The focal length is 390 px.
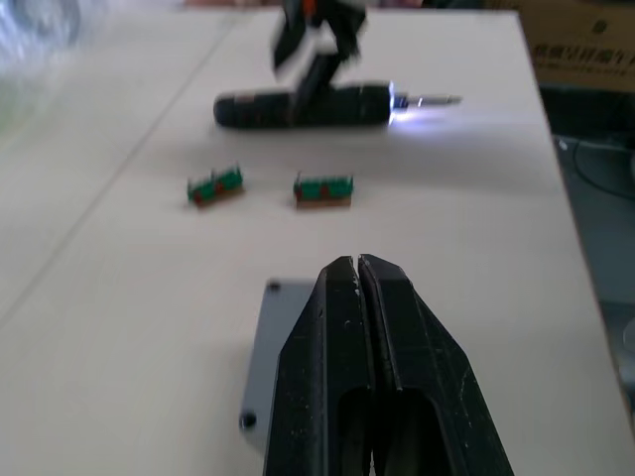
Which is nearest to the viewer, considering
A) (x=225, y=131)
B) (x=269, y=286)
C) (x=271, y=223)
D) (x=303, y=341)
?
(x=303, y=341)

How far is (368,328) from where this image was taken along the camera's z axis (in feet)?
0.223

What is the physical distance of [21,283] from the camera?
0.299 metres

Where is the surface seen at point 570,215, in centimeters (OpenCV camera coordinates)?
(19.2, -1.6, 29.5)

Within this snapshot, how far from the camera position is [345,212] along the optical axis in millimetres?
313

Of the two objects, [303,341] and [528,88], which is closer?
[303,341]

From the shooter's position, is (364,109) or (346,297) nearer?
(346,297)

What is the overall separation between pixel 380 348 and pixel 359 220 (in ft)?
0.805

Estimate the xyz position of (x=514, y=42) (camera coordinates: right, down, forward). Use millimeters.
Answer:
(238, -234, 468)

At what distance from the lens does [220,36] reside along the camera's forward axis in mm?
560

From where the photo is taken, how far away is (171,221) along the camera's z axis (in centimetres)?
32.5

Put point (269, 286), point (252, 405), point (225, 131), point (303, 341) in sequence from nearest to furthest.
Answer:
point (303, 341)
point (252, 405)
point (269, 286)
point (225, 131)

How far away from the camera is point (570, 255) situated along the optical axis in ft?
0.894

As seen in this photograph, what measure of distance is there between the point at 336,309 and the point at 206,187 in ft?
0.917

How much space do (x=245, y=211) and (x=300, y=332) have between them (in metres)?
0.265

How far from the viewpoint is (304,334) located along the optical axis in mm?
68

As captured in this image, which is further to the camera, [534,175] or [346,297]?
[534,175]

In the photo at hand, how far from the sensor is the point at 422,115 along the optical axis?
0.389 meters

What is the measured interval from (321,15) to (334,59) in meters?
0.033

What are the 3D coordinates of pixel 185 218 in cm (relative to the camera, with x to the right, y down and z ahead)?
(-11.0, -1.5, 32.6)

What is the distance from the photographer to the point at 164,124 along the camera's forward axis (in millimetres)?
422

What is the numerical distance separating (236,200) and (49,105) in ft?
1.010

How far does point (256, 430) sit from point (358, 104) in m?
0.286
